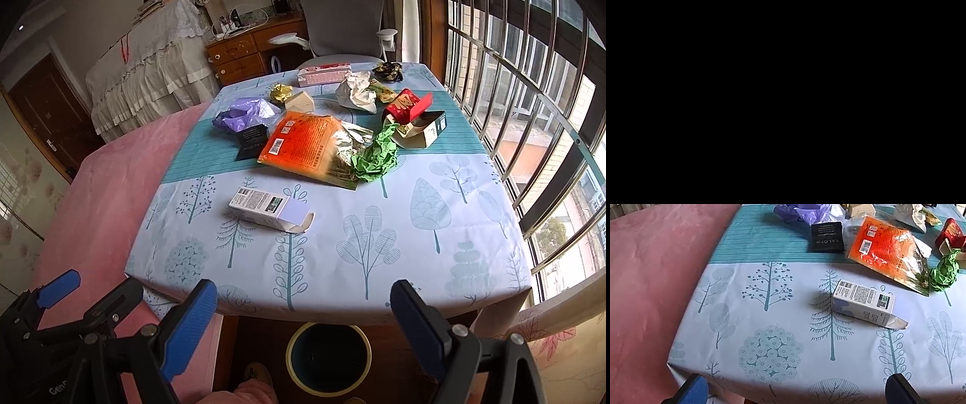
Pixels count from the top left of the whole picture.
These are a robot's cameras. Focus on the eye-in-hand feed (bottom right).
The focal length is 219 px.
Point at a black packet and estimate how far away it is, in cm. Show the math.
Position in the image: (826, 237)
Endpoints: (811, 237), (842, 237)
Size in the image = 842 − 811 = 31 px
Real size ≈ 6.0 cm
Depth = focal length × real size ÷ size in the image = 219 × 6.0 ÷ 31 = 42.4 cm
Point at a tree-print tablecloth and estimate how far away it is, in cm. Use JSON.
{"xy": [778, 323], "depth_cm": 32.0}
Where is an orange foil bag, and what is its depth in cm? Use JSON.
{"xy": [888, 250], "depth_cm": 33.7}
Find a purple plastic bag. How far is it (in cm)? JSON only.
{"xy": [810, 209], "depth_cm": 40.0}
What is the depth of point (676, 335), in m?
0.32
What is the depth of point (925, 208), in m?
0.44
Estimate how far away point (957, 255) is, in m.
0.35
